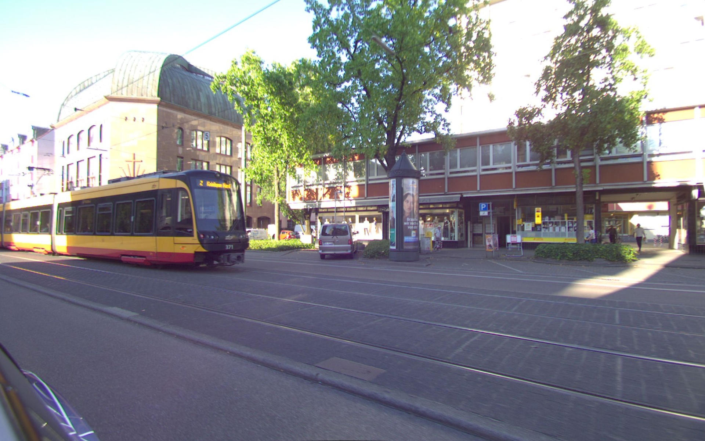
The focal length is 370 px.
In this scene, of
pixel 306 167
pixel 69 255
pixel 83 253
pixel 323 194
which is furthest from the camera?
pixel 323 194

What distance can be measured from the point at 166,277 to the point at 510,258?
16643mm

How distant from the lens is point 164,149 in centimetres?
4347

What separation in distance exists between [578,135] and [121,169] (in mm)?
43986

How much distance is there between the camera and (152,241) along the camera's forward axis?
12568 millimetres

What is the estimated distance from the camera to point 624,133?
17641 millimetres

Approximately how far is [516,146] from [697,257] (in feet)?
35.7

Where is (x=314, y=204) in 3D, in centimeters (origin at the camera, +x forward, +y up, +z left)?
(3340, 129, 299)

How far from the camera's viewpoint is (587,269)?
50.3 ft

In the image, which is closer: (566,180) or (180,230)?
(180,230)

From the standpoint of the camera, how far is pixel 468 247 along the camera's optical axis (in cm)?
2985

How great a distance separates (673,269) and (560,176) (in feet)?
29.8

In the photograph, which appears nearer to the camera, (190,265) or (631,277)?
(190,265)

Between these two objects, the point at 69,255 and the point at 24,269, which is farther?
the point at 69,255

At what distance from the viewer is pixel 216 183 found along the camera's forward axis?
11755 millimetres

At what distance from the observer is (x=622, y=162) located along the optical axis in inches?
820

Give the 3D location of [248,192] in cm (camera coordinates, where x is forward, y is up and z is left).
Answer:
(1331, 93, 358)

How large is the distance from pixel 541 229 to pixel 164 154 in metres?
40.3

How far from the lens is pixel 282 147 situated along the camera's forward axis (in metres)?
30.9

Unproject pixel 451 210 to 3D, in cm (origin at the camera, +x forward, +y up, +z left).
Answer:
(3024, 69, -864)

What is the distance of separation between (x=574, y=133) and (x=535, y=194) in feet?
21.9

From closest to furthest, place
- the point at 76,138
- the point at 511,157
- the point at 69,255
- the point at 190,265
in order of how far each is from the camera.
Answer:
1. the point at 190,265
2. the point at 69,255
3. the point at 511,157
4. the point at 76,138

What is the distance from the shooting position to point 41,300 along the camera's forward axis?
25.2ft
